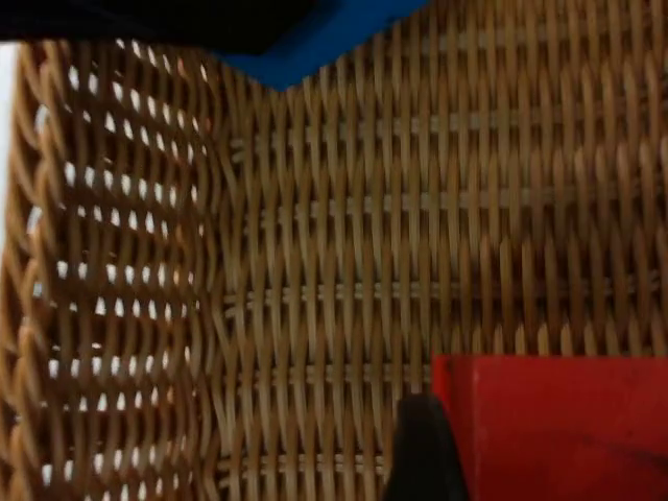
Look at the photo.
Ranking pixel <258, 315> and the red cube at <553, 423> by distance from the camera, which comes out farther?
pixel <258, 315>
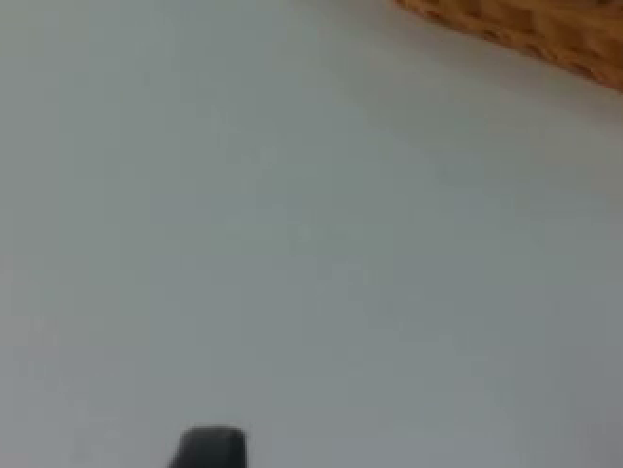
Ranking pixel <84, 354> and pixel <411, 6> by distance from the camera, which comes out farther?
pixel <411, 6>
